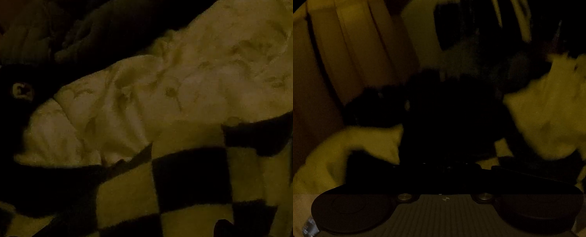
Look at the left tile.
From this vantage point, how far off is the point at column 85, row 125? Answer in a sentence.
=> Judging by eye, the point at column 85, row 125 is 40.7 centimeters from the camera.
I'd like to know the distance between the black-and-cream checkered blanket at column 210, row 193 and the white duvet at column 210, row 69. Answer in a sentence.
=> The actual distance between the black-and-cream checkered blanket at column 210, row 193 and the white duvet at column 210, row 69 is close to 19.9 centimeters.
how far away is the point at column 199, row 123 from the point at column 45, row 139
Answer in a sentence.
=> In the real scene, the point at column 45, row 139 and the point at column 199, row 123 are separated by 23.4 centimeters, point to point.
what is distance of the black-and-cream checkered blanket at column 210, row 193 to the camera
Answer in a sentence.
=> The camera is separated from the black-and-cream checkered blanket at column 210, row 193 by 22.0 centimeters.
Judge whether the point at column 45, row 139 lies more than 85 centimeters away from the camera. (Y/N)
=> N.
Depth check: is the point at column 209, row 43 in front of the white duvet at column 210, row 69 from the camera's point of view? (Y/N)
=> N.
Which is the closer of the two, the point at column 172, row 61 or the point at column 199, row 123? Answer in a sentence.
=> Between the point at column 172, row 61 and the point at column 199, row 123, the lens is nearest to the point at column 199, row 123.
